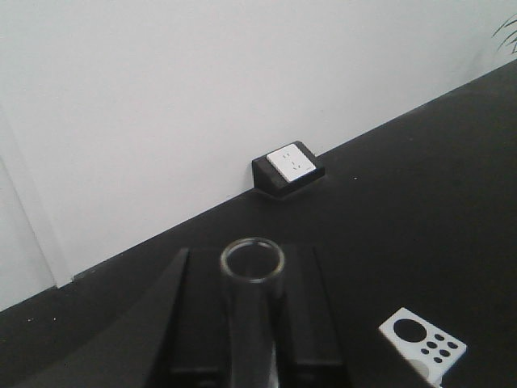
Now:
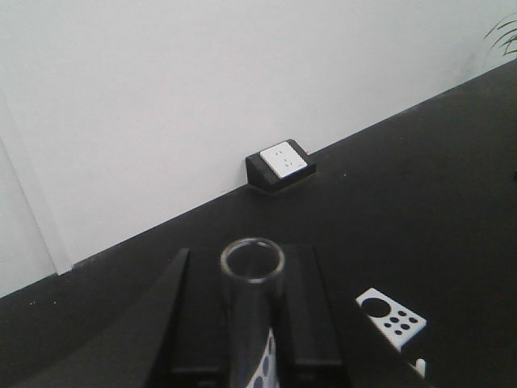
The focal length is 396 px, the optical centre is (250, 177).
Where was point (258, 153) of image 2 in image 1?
[264, 156]
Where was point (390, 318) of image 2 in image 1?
[427, 343]
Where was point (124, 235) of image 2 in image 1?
[126, 244]
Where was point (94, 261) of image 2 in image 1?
[94, 272]
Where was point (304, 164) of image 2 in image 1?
[313, 167]
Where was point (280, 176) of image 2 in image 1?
[288, 180]
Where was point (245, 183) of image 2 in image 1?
[252, 187]
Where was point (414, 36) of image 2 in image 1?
[422, 34]
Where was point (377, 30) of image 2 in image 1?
[386, 27]
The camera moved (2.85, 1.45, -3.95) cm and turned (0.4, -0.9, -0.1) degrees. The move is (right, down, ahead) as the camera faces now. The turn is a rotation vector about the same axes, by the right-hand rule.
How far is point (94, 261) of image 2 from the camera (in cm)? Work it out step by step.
Match in image 1: (94, 272)
Lens distortion: small
Without the rotation = (94, 272) rotated by (-0.4, 0.9, 0.1) degrees = (101, 274)
Parallax in y = 274 − 261 = 13 px
Pixels from centre = 274 − 177 = 97 px
Depth = (focal length × move down − pixels from centre × move ahead) ÷ parallax = (396 × 1.45 − 97 × (-3.95)) ÷ 13 = (574.2 − (-383.15)) ÷ 13 = 957.35 ÷ 13 = 73.6 cm
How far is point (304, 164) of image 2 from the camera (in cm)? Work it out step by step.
Match in image 1: (313, 167)
Lens distortion: small
Without the rotation = (313, 167) rotated by (-0.4, 0.9, 0.1) degrees = (319, 170)
Parallax in x = 319 − 304 = 15 px
Pixels from centre = 319 − 250 = 69 px
Depth = (focal length × move right − pixels from centre × move ahead) ÷ parallax = (396 × 2.85 − 69 × (-3.95)) ÷ 15 = (1128.6 − (-272.55)) ÷ 15 = 1401.15 ÷ 15 = 93.4 cm
